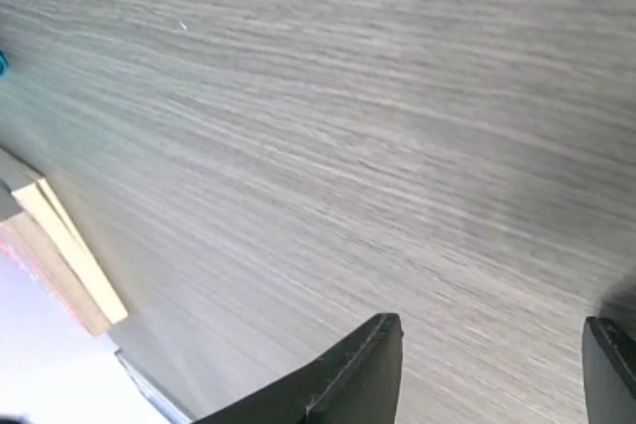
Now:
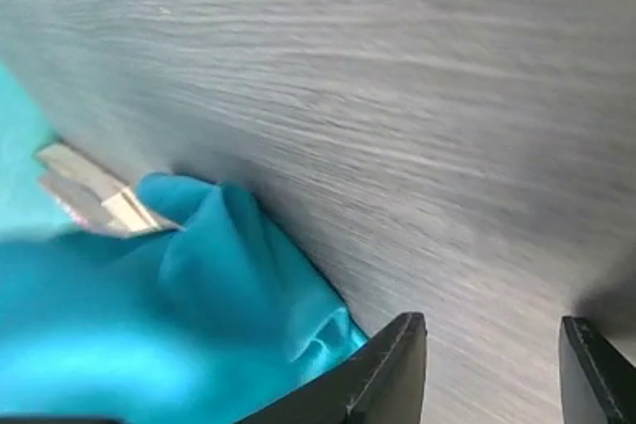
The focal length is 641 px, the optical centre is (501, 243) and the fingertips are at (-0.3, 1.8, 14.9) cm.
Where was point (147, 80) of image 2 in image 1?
[125, 83]
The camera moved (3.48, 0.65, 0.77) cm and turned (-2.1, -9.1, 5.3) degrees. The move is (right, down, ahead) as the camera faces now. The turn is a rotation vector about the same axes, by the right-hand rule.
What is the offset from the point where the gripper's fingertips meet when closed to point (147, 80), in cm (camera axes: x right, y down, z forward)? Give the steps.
In image 1: (125, 83)
Lens distortion: small
With the camera's turn undone = (125, 83) rotated by (2.1, 9.1, -5.3) degrees = (236, 100)
Shift in x = 236 − 147 = 89 px
Pixels from centre = 236 − 501 = -265 px
Depth = (focal length × move right − pixels from centre × move ahead) / shift = (641 × 3.48 − (-265) × 0.77) / 89 = (2230.68 − (-204.05)) / 89 = 2434.73 / 89 = 27.4 cm
Right of the camera ≈ -15.4 cm
Down from the camera ≈ -7.0 cm
From the fingertips = (right, down, depth) − fingertips = (-15.4, -7.0, 27.4) − (-0.3, 1.8, 14.9) = (-15.1, -8.8, 12.5) cm
Between the fingers? no
